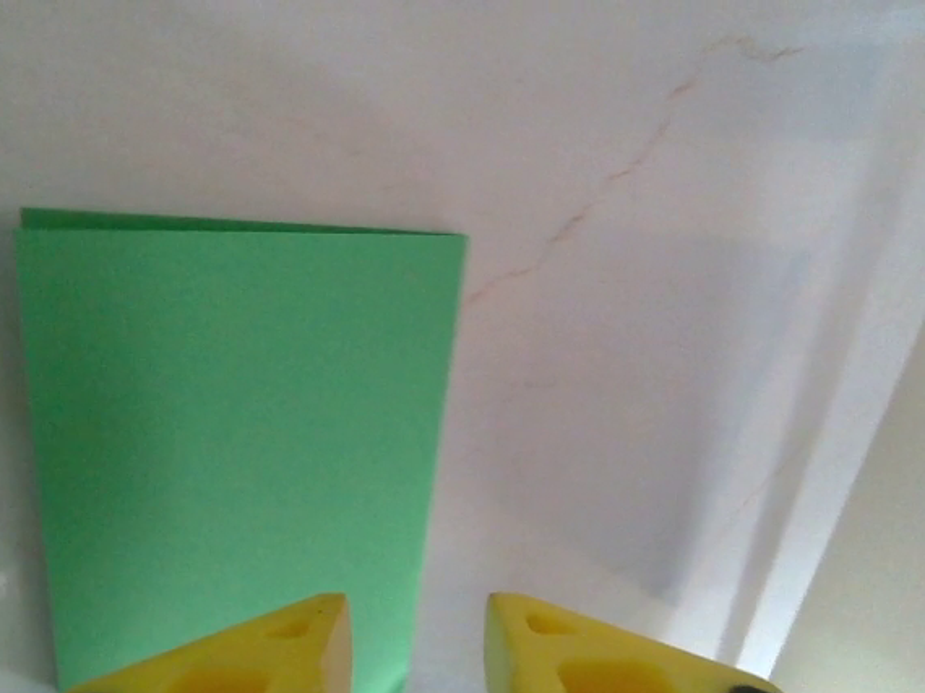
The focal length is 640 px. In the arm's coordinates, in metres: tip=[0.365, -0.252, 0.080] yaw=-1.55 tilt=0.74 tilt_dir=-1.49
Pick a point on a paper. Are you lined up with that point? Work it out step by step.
Paper: at (234, 422)
Going straight down, the gripper lands at: (227, 474)
Error right in the image ≈ 0.003 m
Error up in the image ≈ 0.011 m
Image right, in the arm's axes = (cos(yaw), sin(yaw)) = (cos(-1.55), sin(-1.55)) = (0.021, -1.000)
Image up, in the arm's axes = (-sin(yaw), cos(yaw)) = (1.000, 0.021)
Move = error right * image right + error up * image up = 0.003 * (0.021, -1.000) + 0.011 * (1.000, 0.021) = (0.011, -0.003) m
New position = tip + move = (0.365, -0.252) + (0.011, -0.003) = (0.376, -0.255) m
Distance to move = sqrt(0.011^2 + (-0.003)^2) = 0.011 m
Lined up (within 0.02 m)? 0.011 < 0.02, so yes
